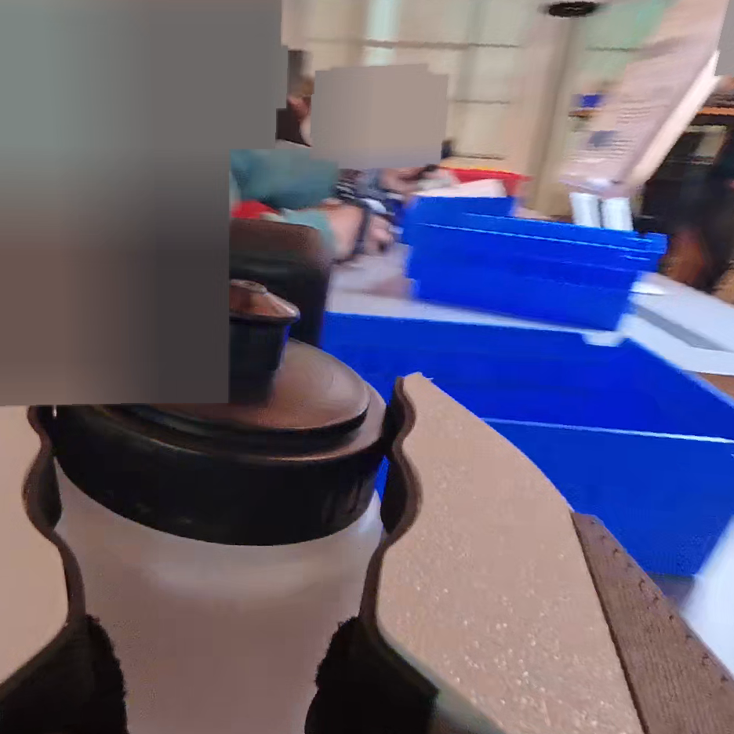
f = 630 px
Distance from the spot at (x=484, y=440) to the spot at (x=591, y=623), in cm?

4 cm

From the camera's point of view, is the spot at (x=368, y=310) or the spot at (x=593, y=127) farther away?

the spot at (x=593, y=127)

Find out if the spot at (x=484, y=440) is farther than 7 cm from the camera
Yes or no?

yes

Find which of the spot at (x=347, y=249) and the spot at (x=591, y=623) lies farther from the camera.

the spot at (x=347, y=249)

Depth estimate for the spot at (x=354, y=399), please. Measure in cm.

13 cm

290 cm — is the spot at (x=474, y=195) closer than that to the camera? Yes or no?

yes

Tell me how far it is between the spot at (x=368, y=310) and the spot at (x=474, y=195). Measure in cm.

59 cm

